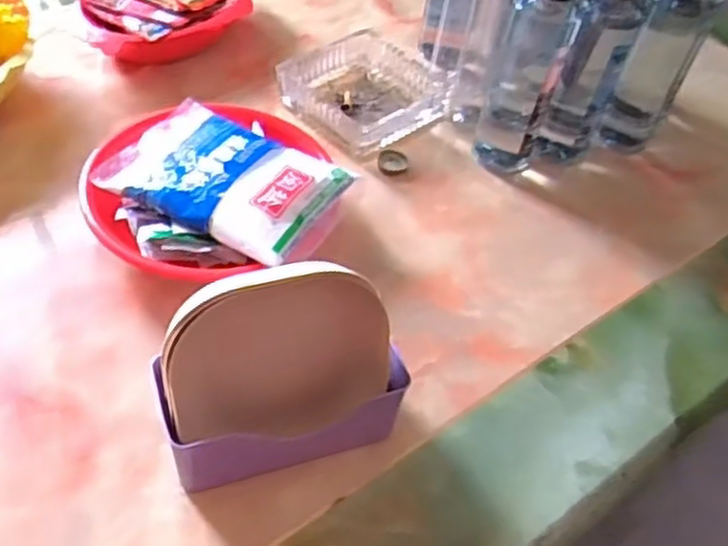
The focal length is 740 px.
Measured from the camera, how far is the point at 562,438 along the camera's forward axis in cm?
50.0

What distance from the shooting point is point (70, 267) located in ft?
1.793

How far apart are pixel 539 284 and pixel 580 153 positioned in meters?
0.167

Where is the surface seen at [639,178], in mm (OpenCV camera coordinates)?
(248, -85, 680)

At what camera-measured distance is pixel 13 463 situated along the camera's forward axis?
1.447 feet

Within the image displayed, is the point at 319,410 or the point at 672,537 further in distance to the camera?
the point at 672,537

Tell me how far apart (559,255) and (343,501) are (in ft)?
0.934

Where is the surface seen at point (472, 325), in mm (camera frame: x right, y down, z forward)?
(80, 39, 555)

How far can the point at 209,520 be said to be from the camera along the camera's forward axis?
0.430 m

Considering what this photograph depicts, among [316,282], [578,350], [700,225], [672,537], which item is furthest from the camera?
[672,537]

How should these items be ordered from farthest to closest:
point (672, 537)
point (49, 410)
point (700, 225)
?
1. point (672, 537)
2. point (700, 225)
3. point (49, 410)

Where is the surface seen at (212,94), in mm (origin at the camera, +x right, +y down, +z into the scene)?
(-143, -169, 704)

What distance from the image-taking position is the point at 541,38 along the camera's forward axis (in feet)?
1.997

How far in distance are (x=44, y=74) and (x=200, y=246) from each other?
0.933ft

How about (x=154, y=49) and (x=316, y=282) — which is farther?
(x=154, y=49)

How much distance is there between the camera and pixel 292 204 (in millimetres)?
537

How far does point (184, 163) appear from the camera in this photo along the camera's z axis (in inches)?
21.95

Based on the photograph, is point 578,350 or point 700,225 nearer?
point 578,350

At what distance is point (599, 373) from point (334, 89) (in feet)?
1.173

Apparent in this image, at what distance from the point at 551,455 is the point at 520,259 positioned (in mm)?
178

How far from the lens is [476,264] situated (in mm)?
584

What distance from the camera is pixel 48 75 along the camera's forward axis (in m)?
0.677

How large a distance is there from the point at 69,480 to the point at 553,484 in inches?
11.86
